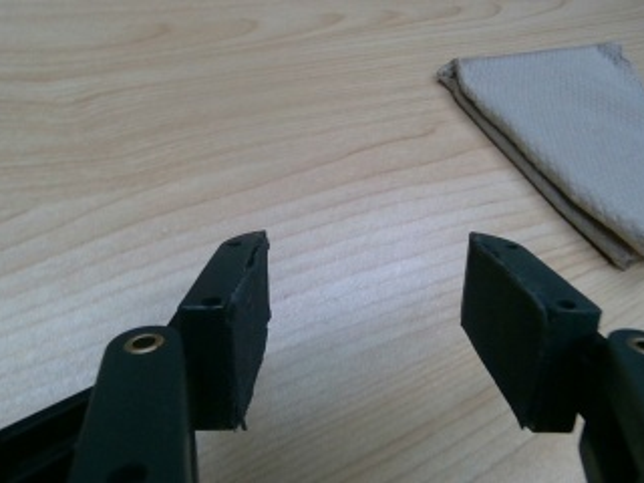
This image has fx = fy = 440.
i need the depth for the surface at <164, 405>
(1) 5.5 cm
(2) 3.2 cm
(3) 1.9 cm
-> 1
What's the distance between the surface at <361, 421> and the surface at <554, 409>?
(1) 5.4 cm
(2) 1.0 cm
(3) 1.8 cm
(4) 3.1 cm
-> 1
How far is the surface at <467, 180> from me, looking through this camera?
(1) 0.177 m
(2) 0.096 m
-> 1
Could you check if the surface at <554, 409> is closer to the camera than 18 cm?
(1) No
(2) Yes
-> 2
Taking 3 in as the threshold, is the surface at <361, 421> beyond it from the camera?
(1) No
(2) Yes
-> 2
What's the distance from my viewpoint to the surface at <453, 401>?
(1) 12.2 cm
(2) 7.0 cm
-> 1
